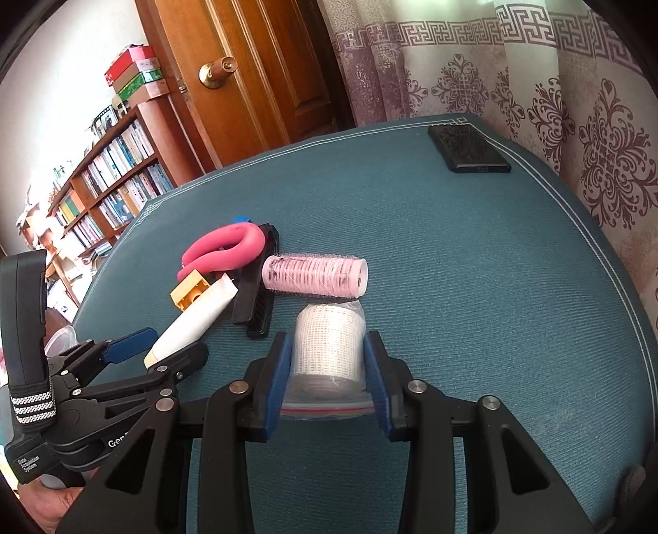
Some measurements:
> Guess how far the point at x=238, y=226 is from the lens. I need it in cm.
approximately 18.0 centimeters
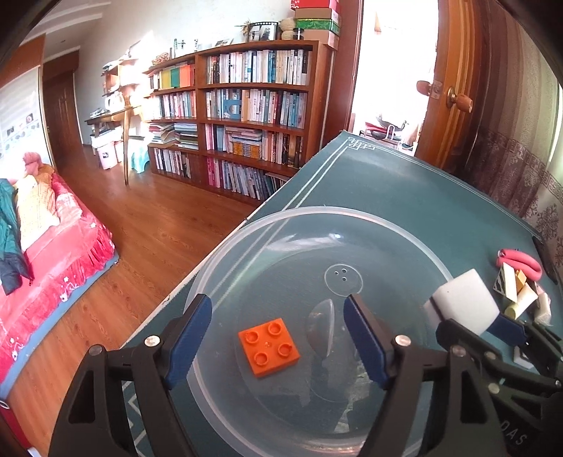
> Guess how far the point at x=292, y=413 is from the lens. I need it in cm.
approximately 10.7 centimeters
